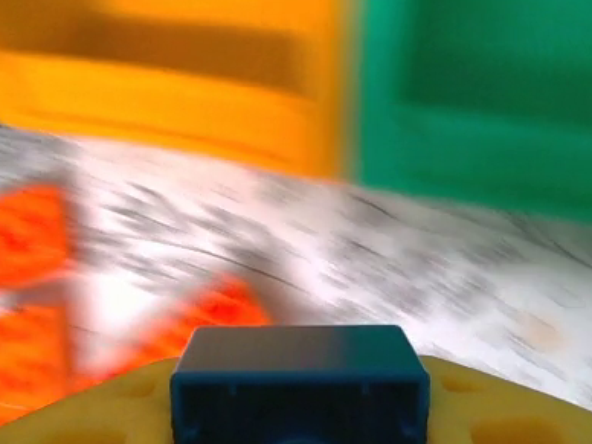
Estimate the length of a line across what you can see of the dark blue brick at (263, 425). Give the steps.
True size ≈ 2.9 cm
Endpoints: (171, 425), (426, 425)
Apparent size = 426 - 171 = 255 px
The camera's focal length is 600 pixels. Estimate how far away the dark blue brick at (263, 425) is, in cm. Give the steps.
Distance from the camera = focal length * true size / apparent size = 600 * 2.9 / 255 = 6.8 cm
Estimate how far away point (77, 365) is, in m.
0.209
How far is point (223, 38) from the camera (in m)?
0.211
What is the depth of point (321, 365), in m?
0.071
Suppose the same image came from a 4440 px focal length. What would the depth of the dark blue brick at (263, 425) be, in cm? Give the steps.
Distance from the camera = focal length * true size / apparent size = 4440 * 2.9 / 255 = 50.5 cm
